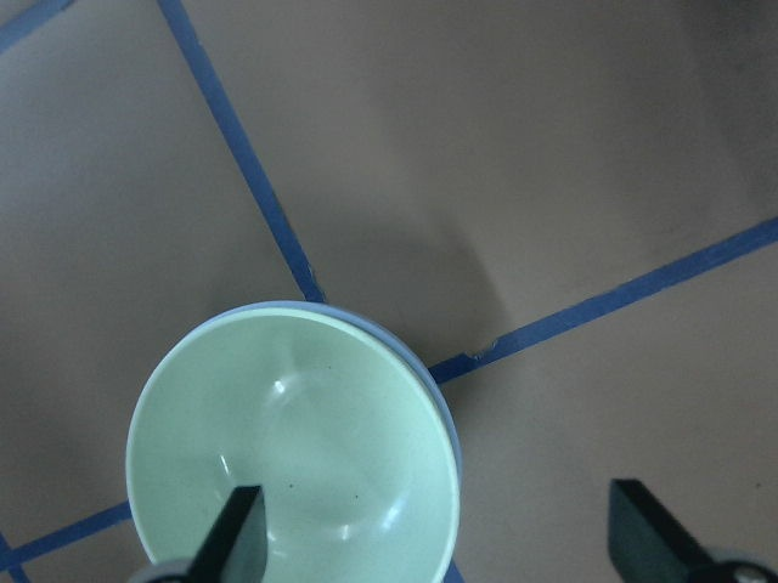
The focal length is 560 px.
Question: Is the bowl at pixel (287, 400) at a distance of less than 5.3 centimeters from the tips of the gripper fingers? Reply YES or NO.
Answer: NO

